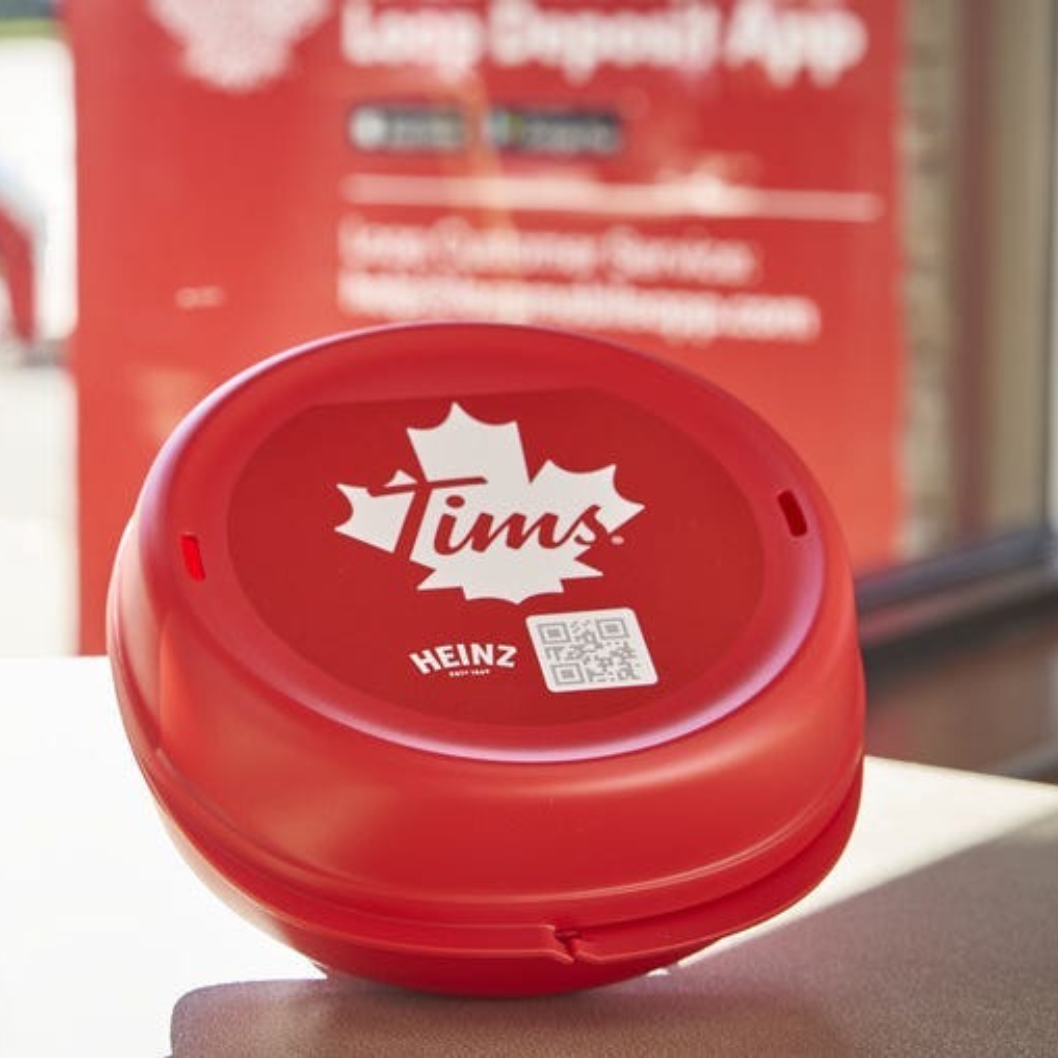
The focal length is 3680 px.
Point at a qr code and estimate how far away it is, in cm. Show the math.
Pixel: (591, 649)
Opposite edges: (531, 641), (651, 657)
Span in the image = √((651 - 531)² + (657 - 641)²) = 121 px
True span ≈ 2.2 cm
Distance = focal length × true span / span in the image = 3680 × 2.2 / 121 = 66.9 cm
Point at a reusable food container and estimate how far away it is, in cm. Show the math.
Pixel: (489, 655)
Opposite edges: (121, 562), (857, 755)
Span in the image = √((857 - 121)² + (755 - 562)²) = 761 px
True span ≈ 13.9 cm
Distance = focal length × true span / span in the image = 3680 × 13.9 / 761 = 67.2 cm
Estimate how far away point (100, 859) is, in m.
0.766
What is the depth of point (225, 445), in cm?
69.1
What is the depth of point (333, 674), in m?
0.658
